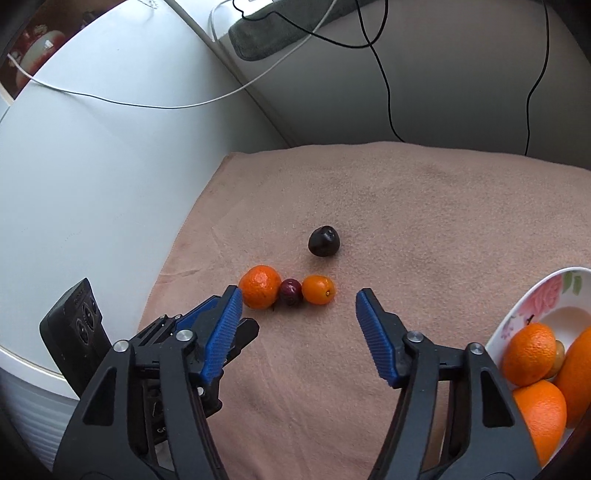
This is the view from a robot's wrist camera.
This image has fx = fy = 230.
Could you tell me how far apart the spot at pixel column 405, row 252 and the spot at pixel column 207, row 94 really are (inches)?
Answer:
That's roughly 15.7 inches.
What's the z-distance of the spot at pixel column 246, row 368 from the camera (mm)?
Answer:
About 182 millimeters.
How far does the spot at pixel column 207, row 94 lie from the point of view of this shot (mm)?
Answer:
Depth: 332 millimeters.
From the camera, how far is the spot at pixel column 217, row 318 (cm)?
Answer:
Maybe 8.8 centimeters.
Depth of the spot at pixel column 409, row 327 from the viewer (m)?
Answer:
0.139 meters, roughly.
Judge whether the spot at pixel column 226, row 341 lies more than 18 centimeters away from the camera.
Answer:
nope
